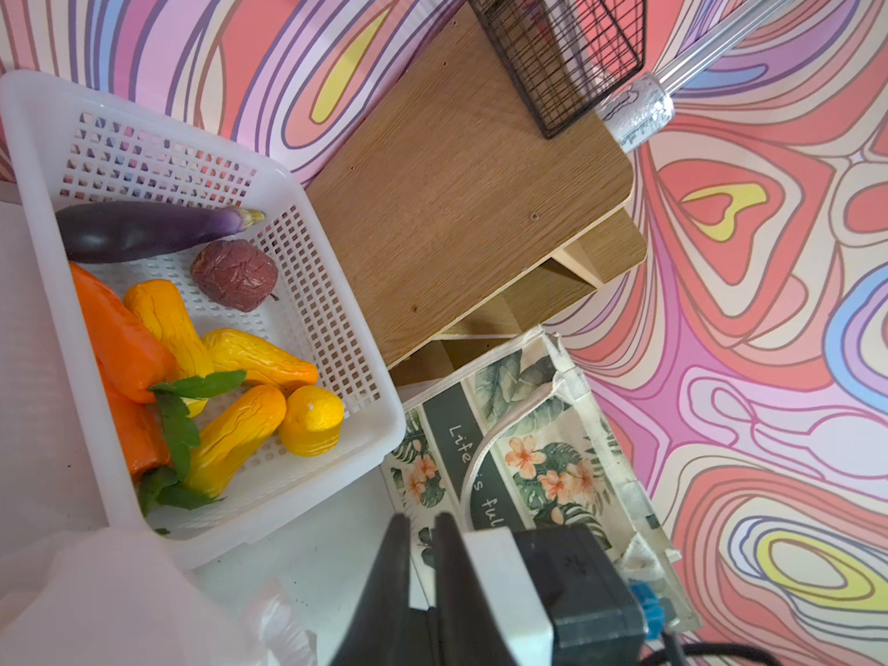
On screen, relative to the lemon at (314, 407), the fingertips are lower.
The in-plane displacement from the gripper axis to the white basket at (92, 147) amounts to 0.28 meters left and 0.07 meters up.
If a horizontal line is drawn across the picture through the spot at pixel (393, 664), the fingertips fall above it.
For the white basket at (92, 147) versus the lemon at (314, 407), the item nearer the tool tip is the lemon.
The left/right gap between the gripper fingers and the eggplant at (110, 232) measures 0.26 meters left.
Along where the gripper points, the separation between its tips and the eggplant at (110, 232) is 0.27 meters.
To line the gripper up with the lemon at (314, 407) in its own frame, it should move 0.10 meters left and 0.15 meters down.
